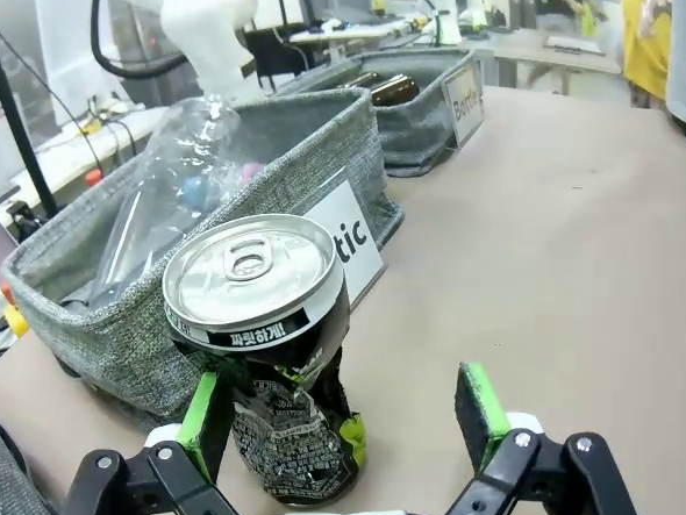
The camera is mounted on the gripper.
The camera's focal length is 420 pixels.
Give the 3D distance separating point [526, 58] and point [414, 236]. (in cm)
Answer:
~193.5 cm
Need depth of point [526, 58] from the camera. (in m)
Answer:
~1.803 m
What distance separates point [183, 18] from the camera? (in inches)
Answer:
~23.0 in
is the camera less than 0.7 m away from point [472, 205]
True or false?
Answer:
true
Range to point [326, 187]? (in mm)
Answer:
~271 mm
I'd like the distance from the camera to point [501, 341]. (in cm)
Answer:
~25.1 cm
